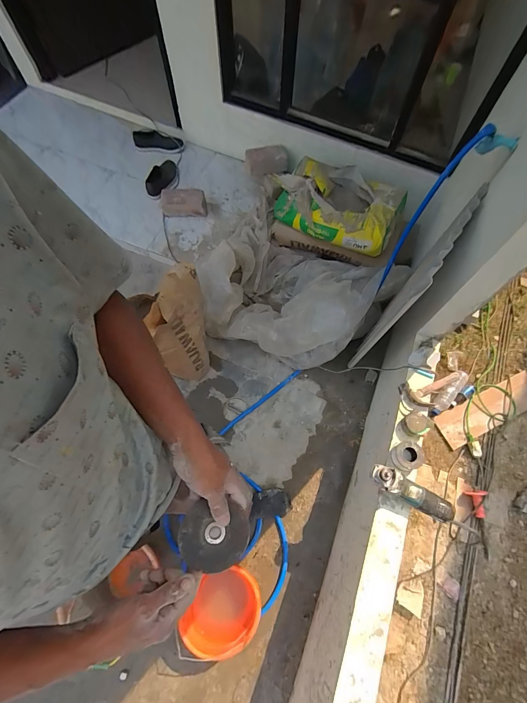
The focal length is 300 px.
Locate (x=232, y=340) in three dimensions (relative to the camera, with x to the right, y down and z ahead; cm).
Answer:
(-13.2, -3.4, 140.0)

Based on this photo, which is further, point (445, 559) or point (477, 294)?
point (445, 559)

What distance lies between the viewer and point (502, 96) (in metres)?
1.198

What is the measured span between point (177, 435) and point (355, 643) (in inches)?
29.78

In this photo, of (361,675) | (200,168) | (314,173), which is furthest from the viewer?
(200,168)

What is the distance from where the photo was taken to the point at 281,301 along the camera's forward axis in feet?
4.910

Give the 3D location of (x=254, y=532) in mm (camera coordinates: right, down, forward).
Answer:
(-28, 682, 1076)

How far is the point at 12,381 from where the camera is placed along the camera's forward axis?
0.201m

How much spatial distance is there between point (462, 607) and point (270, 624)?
68.9cm

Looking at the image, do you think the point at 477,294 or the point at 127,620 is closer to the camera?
the point at 127,620

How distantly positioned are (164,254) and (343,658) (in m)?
1.640

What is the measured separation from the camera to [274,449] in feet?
4.034

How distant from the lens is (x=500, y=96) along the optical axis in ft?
3.957

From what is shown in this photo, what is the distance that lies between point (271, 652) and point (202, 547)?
941 mm

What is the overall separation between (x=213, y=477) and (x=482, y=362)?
1.450 meters

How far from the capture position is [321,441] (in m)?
1.234

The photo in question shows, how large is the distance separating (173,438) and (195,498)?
0.105 m

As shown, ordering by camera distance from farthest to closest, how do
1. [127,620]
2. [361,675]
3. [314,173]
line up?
[314,173] > [361,675] > [127,620]

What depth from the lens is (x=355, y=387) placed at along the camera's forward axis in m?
1.339

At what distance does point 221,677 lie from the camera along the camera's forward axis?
929 mm

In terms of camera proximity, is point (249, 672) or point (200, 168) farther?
point (200, 168)

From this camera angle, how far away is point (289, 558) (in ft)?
3.481

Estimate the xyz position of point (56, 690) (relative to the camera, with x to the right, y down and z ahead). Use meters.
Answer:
(-0.643, 1.069, 0.922)
